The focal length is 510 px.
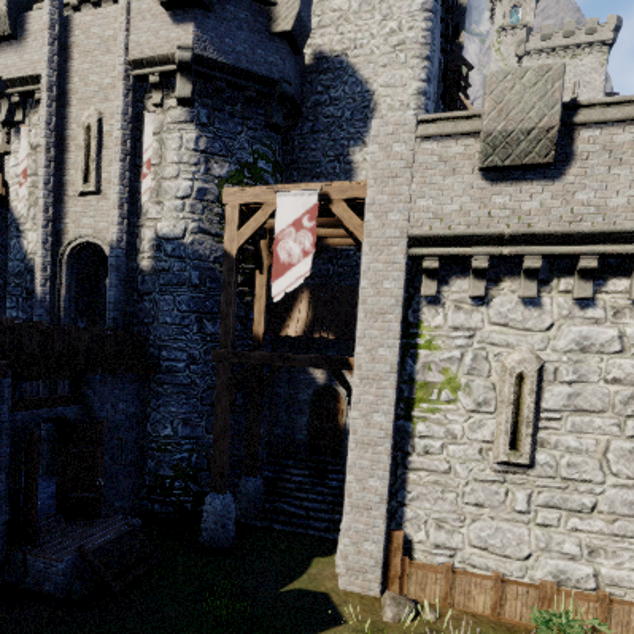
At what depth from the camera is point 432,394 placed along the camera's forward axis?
39.2ft

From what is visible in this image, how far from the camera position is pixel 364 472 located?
38.0 feet

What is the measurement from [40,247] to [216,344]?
267 inches

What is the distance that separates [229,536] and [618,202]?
11.8 metres

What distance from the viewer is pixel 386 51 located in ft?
63.4

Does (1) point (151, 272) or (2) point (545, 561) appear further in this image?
(1) point (151, 272)

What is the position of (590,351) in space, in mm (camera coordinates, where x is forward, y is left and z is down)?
(11370, -5600, 825)

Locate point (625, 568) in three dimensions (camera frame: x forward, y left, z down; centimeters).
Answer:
(1077, -633, 525)

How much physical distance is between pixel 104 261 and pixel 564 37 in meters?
77.6

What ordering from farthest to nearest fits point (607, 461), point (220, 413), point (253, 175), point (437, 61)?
point (437, 61), point (253, 175), point (220, 413), point (607, 461)

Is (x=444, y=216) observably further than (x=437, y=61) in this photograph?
No

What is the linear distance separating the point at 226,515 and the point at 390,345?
6432mm

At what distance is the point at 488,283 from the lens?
470 inches

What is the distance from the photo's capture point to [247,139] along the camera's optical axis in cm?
1740

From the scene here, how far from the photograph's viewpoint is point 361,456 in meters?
11.6

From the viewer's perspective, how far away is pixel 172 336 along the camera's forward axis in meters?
15.8

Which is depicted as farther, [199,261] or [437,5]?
[437,5]

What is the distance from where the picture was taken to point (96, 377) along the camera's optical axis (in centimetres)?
1300

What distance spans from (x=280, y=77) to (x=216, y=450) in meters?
12.1

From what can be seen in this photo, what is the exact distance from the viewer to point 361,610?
10.5 meters

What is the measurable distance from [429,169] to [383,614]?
31.6 ft

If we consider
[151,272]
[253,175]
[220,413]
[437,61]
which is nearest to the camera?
[220,413]

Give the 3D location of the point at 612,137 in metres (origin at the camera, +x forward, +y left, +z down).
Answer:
(11.27, -5.62, -3.35)
